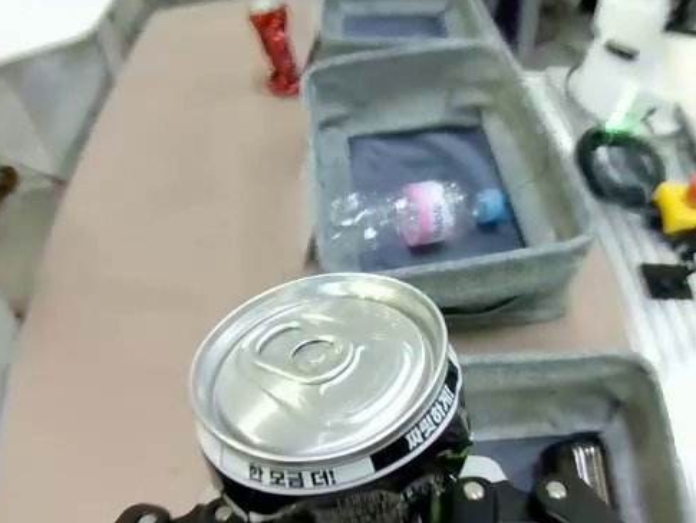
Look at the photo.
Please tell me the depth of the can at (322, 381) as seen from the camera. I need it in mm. ~102 mm
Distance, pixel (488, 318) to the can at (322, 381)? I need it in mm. ~357 mm
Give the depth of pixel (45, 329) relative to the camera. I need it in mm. ~456 mm
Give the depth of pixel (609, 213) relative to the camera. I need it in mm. ~695 mm
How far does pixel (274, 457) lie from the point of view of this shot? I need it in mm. ~89 mm
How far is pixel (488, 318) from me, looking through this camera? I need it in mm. ~435 mm
